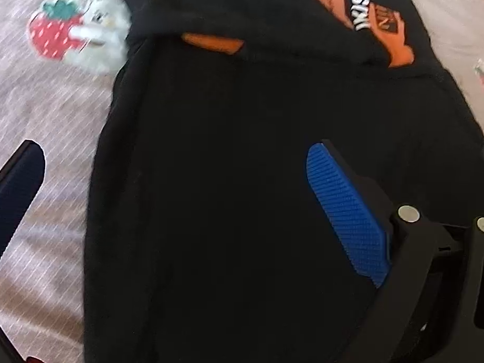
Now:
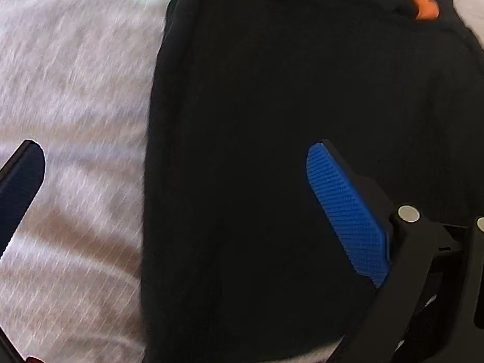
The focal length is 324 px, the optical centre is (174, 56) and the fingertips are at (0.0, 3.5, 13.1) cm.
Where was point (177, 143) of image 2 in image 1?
[114, 230]
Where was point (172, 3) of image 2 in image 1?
[120, 75]
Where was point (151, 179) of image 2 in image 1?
[89, 263]
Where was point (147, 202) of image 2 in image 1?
[86, 280]
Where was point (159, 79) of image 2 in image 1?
[98, 166]
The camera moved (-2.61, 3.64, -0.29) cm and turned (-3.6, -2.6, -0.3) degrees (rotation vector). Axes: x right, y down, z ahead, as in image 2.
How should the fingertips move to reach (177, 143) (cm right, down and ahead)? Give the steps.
In image 1: (114, 230)
Lens distortion: too large to triangulate
Depth by eye ≈ 15.9 cm
Right of the camera = (x - centre x) · depth / focal length = (177 - 174) · 15.9 / 324 = 0.1 cm
Down from the camera = (y - centre y) · depth / focal length = (143 - 56) · 15.9 / 324 = 4.3 cm
Offset = (right, down, depth) - fingertips = (0.1, 4.3, 15.9) - (0.0, 3.5, 13.1) = (0.1, 0.8, 2.8) cm
Would the fingertips close on that exact spot? no
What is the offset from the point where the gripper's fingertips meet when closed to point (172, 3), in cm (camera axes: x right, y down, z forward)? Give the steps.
In image 1: (120, 75)
Lens distortion: small
Without the rotation = (120, 75) rotated by (3.6, 2.6, 0.3) degrees = (135, 54)
Shift in y = 54 - 3 = 51 px
Pixels from centre = 54 - 56 = -2 px
Depth = (focal length · move down - pixels from centre · move ahead) / shift = (324 · 3.64 - (-2) · (-0.29)) / 51 = (1179.36 - 0.58) / 51 = 1178.78 / 51 = 23.1 cm
Right of the camera = (x - centre x) · depth / focal length = (172 - 174) · 23.1 / 324 = -0.1 cm
Down from the camera = (y - centre y) · depth / focal length = (3 - 56) · 23.1 / 324 = -3.8 cm
Offset = (right, down, depth) - fingertips = (-0.1, -3.8, 23.1) - (0.0, 3.5, 13.1) = (-0.1, -7.3, 10.0) cm
Would the fingertips close on that exact spot? no
